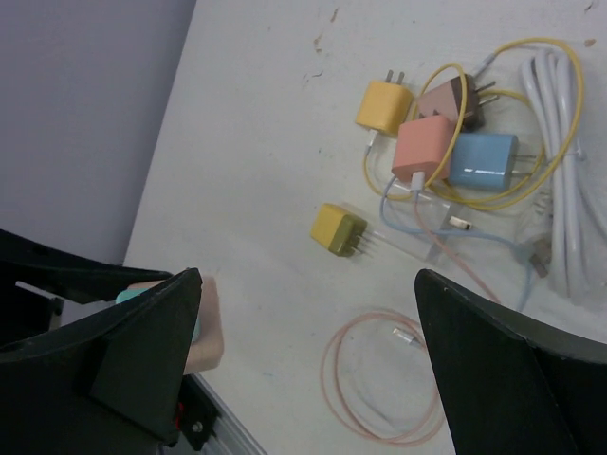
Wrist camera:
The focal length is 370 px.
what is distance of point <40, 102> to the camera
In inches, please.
21.3 in
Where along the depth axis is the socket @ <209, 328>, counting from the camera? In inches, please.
9.5 in
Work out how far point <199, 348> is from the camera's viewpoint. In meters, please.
0.235 m
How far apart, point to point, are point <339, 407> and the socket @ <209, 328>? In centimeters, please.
20.6 cm
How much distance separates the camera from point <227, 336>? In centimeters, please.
49.6 cm
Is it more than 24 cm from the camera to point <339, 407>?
yes
